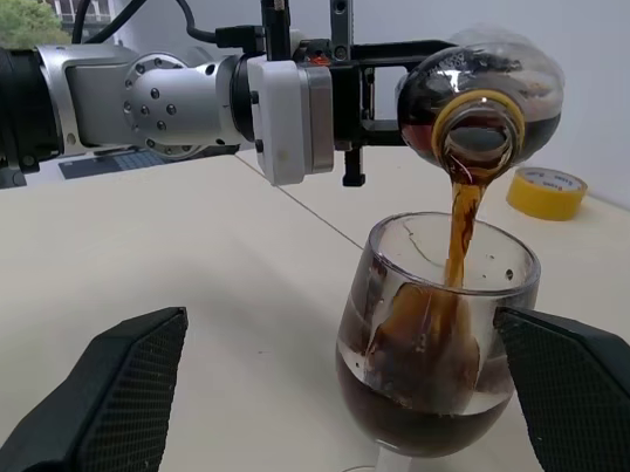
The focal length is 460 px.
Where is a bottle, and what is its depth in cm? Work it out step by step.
Pixel: (480, 104)
Edge pixels: (439, 51), (526, 158)
Size in pixels = sqrt((526 - 439)**2 + (158 - 51)**2) = 138 px
True size ~ 5.0 cm
Depth = focal length * true size / size in pixels = 460 * 5.0 / 138 = 16.7 cm
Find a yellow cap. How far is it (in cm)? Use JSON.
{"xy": [546, 195], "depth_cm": 56.3}
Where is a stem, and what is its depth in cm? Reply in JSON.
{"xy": [391, 470], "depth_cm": 23.4}
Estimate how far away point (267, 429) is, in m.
0.30
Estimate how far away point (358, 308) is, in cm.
18.1
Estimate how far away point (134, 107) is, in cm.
25.4
